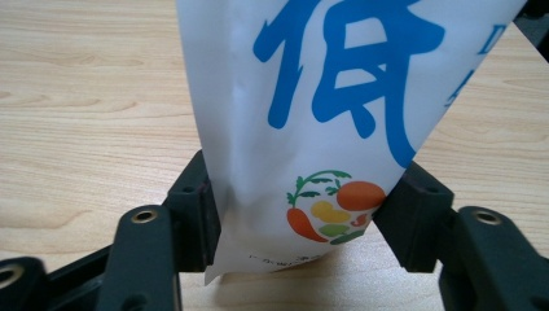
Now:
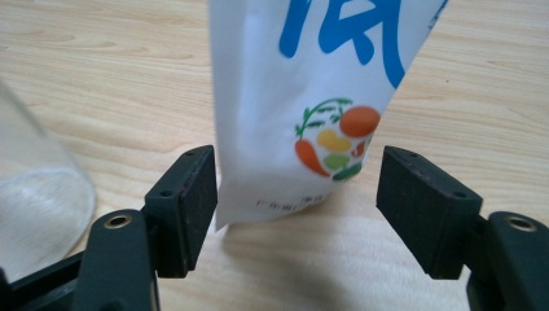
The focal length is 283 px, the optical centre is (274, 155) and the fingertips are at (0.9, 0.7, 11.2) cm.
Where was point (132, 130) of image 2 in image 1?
[20, 203]
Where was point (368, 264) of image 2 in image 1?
out of view
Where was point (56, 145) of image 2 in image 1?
out of view
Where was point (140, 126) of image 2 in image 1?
[30, 196]
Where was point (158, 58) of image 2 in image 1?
[60, 108]
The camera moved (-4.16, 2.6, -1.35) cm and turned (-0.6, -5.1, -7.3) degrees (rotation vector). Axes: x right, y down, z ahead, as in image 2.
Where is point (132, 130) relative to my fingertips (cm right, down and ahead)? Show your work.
In image 1: (20, 203)
Lens distortion: small
With the camera's turn undone = (20, 203) rotated by (0.6, 5.1, 7.3) degrees = (59, 168)
Disparity in x = 59 - 132 = -73 px
Pixels from centre = 59 - 274 = -215 px
Depth = (focal length * move right - pixels from centre * move ahead) / disparity = (283 * (-4.16) - (-215) * (-1.35)) / (-73) = (-1177.28 - 290.25) / (-73) = -1467.53 / (-73) = 20.1 cm
Right of the camera = (x - centre x) * depth / focal length = (132 - 274) * 20.1 / 283 = -10.1 cm
Down from the camera = (y - centre y) * depth / focal length = (130 - 155) * 20.1 / 283 = -1.8 cm
From the fingertips = (right, down, depth) - fingertips = (-10.1, -1.8, 20.1) - (0.9, 0.7, 11.2) = (-11.0, -2.5, 8.9) cm
Between the fingers? no
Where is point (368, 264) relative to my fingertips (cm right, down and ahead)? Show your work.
In image 1: out of view, so can't triangulate
Estimated depth: about 13.5 cm
Right of the camera = (x - centre x) * depth / focal length = (368 - 274) * 13.5 / 283 = 4.5 cm
Down from the camera = (y - centre y) * depth / focal length = (264 - 155) * 13.5 / 283 = 5.2 cm
From the fingertips = (right, down, depth) - fingertips = (4.5, 5.2, 13.5) - (0.9, 0.7, 11.2) = (3.6, 4.5, 2.3) cm
Between the fingers? no
